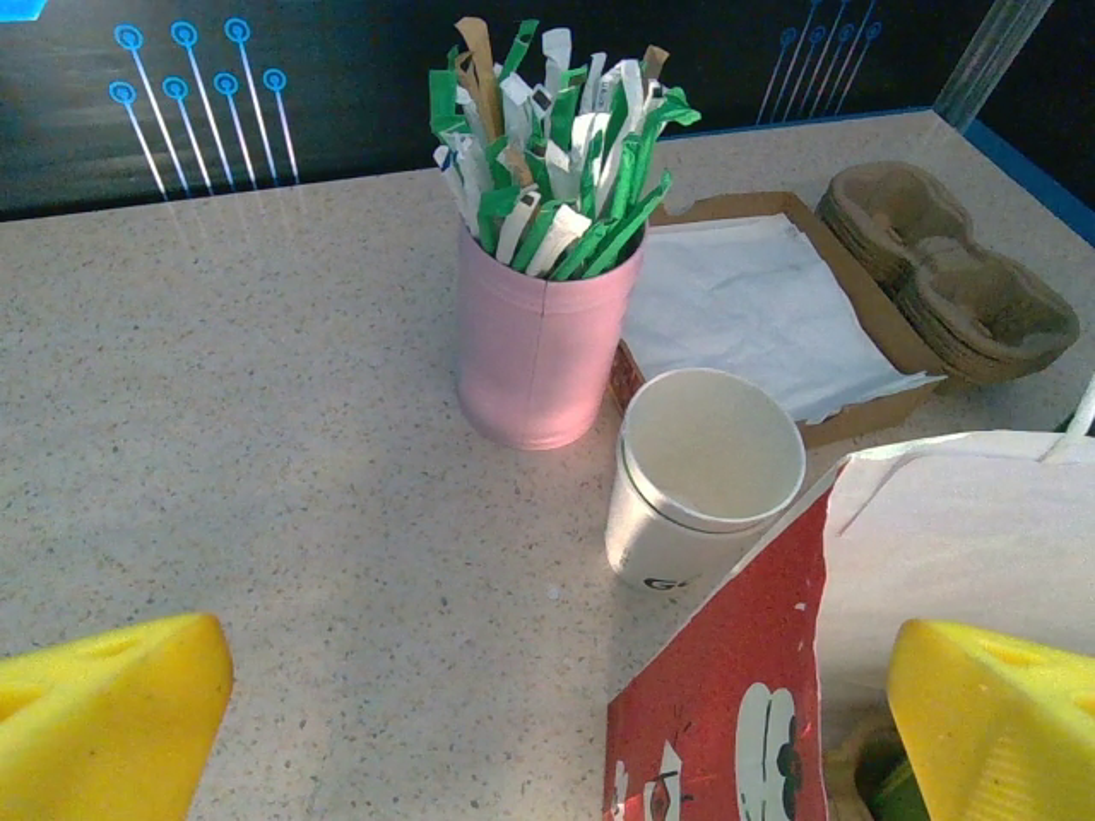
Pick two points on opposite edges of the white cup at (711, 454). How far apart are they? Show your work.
Physical span ≈ 10.9 cm
Opposite edges: (695, 577), (722, 372)
Apparent span = √((722 - 695)² + (577 - 372)²) = 207 px
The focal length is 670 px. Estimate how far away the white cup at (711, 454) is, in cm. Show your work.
Depth = focal length · physical span / apparent span = 670 · 10.9 / 207 = 35.3 cm
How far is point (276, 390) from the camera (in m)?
0.46
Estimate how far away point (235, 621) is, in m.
0.37
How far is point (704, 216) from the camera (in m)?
0.56
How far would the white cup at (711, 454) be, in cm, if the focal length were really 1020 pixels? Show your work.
Depth = focal length · physical span / apparent span = 1020 · 10.9 / 207 = 53.7 cm
